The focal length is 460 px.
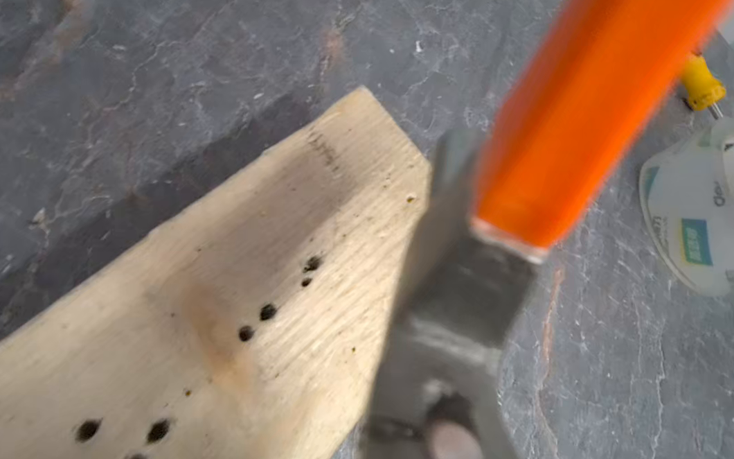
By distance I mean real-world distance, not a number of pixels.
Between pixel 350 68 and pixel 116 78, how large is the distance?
108 millimetres

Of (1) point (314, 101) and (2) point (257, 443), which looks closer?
(2) point (257, 443)

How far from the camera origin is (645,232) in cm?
30.4

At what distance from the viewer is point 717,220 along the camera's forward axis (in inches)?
10.88

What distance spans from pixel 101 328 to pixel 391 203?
100 millimetres

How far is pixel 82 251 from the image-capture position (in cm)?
16.1

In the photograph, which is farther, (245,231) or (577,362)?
(577,362)

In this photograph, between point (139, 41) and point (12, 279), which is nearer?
point (12, 279)

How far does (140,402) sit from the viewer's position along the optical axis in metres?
0.118

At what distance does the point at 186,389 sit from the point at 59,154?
0.329 ft

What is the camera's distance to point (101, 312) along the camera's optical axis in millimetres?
122

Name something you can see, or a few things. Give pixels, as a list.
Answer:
- nail (453,451)

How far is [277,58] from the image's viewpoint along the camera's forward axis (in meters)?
0.225

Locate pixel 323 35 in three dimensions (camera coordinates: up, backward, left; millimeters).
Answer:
(93, -243, 22)

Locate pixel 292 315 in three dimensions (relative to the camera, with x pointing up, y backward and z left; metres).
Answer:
(-0.025, -0.143, 0.023)

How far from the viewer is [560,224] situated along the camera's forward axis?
0.076 metres

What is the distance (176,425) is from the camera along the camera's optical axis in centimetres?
12.0

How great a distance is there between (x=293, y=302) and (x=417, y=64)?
0.559 feet
